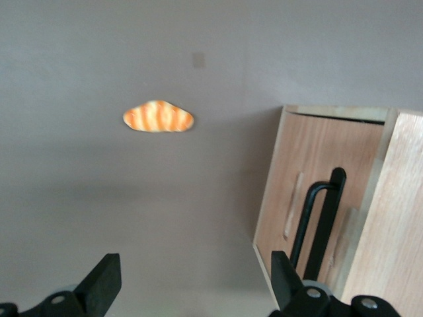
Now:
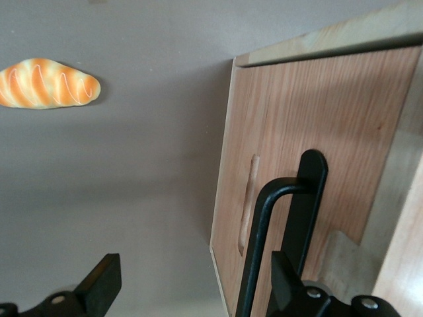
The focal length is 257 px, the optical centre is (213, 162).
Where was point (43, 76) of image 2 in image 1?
[162, 112]
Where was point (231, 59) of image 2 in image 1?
[282, 105]
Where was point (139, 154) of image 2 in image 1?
[211, 167]
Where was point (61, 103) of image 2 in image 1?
[169, 129]
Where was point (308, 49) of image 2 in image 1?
[338, 115]
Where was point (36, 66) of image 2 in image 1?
[158, 105]
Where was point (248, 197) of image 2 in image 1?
[292, 200]
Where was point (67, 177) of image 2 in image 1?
[159, 180]
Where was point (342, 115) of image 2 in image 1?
[354, 150]
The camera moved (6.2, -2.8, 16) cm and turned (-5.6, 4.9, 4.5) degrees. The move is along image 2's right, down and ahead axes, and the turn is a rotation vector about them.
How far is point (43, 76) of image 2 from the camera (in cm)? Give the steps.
Match in image 1: (162, 112)
Lens distortion: small
Corrected for the turn = (162, 112) rotated by (5.6, -4.9, -4.5) degrees = (132, 89)
Disparity in x = 132 - 43 = 89 px
Pixels from centre = 132 - 213 = -81 px
Depth = (focal length · move right - pixels from centre · move ahead) / disparity = (257 · 6.2 - (-81) · 16) / 89 = (1593.4 - (-1296)) / 89 = 2889.4 / 89 = 32.5 cm
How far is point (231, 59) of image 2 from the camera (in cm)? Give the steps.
Match in image 1: (282, 105)
Lens distortion: small
Corrected for the turn = (282, 105) rotated by (5.6, -4.9, -4.5) degrees = (255, 75)
Disparity in x = 255 - 231 = 24 px
Pixels from centre = 255 - 213 = 42 px
Depth = (focal length · move right - pixels from centre · move ahead) / disparity = (257 · 6.2 - 42 · 16) / 24 = (1593.4 - 672) / 24 = 921.4 / 24 = 38.4 cm
